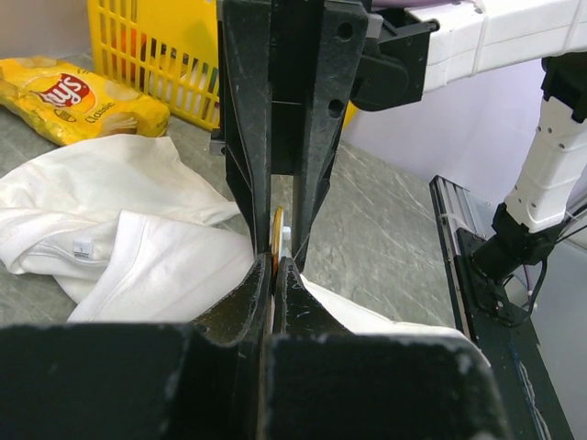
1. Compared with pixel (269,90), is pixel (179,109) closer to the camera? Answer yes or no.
No.
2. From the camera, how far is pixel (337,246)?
Pixel (337,246) is at a depth of 51.8 centimetres.
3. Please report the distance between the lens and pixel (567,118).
The depth of pixel (567,118) is 38.7 centimetres.
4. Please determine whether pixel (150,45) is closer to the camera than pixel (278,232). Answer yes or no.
No.
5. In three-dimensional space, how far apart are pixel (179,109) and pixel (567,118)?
Taking depth into account, pixel (179,109) and pixel (567,118) are 51.6 centimetres apart.
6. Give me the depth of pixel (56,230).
The distance between the lens and pixel (56,230) is 35.0 centimetres.
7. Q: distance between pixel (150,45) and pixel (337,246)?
A straight line from pixel (150,45) to pixel (337,246) would be 38.8 centimetres long.
